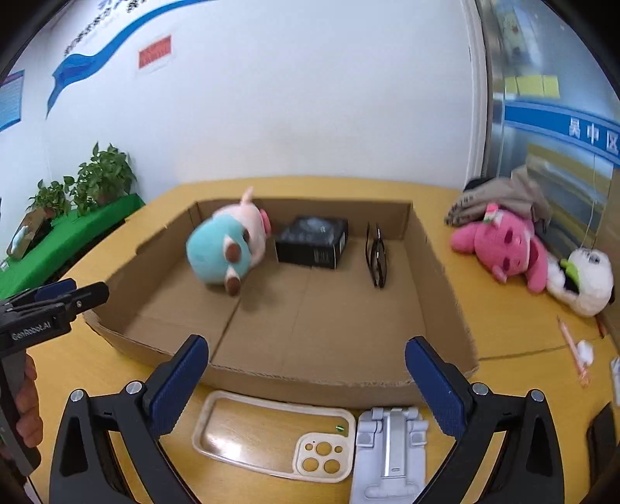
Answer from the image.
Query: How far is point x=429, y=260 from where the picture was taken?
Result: Roughly 0.295 metres.
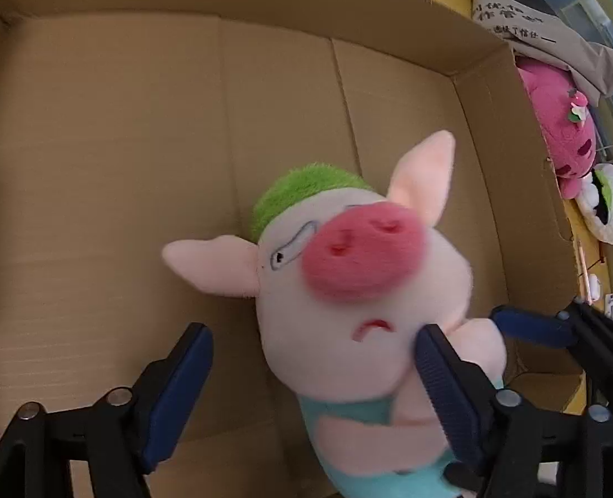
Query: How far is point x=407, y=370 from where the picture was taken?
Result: Roughly 0.111 metres.
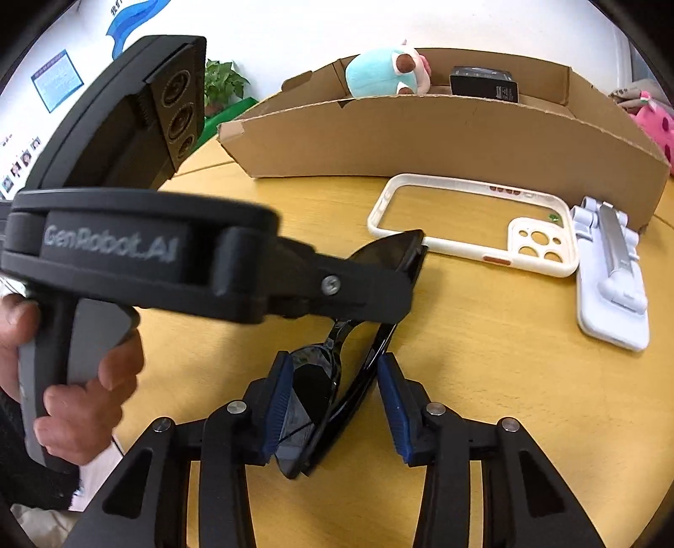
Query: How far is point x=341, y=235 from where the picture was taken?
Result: Roughly 0.195 metres.
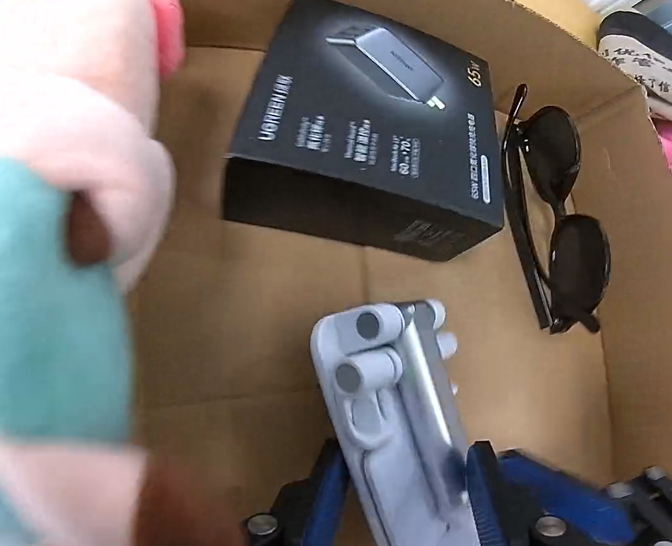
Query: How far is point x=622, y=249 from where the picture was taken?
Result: Roughly 0.205 metres.
